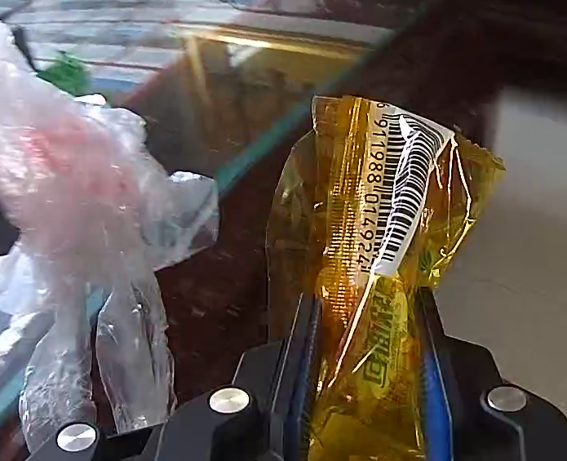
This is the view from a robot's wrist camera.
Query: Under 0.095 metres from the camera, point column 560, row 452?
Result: Yep.
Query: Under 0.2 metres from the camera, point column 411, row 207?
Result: Yep.
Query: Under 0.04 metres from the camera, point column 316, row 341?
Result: Nope.
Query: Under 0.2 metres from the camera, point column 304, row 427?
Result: Yep.
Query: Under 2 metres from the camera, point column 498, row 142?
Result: Yep.
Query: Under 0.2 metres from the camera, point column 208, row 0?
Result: Nope.
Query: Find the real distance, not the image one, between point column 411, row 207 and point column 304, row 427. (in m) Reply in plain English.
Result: A straight line from point column 411, row 207 to point column 304, row 427 would be 0.061 metres long.
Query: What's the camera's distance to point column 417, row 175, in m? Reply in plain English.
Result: From where the picture was taken, point column 417, row 175 is about 0.119 metres away.
